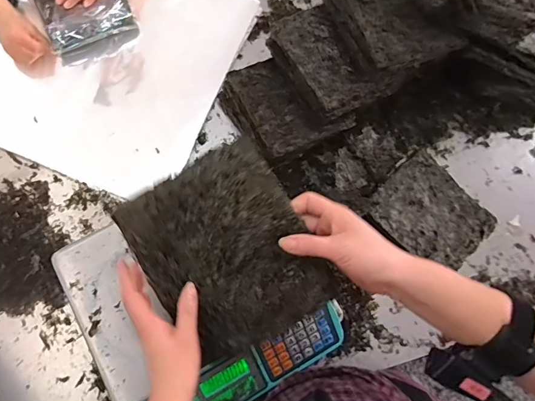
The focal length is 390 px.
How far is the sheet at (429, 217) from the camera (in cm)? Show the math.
Opposite edges: (388, 177), (470, 255)
Real span ≈ 21.0 cm
Span in pixels = √((470 - 388)² + (255 - 177)²) = 113 px
Distance = focal length × real span / span in pixels = 390 × 21.0 / 113 = 72.5 cm
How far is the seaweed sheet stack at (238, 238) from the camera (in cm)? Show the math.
Opposite edges: (178, 173), (277, 336)
Real span ≈ 20.1 cm
Span in pixels = √((277 - 178)² + (336 - 173)²) = 191 px
Distance = focal length × real span / span in pixels = 390 × 20.1 / 191 = 41.0 cm
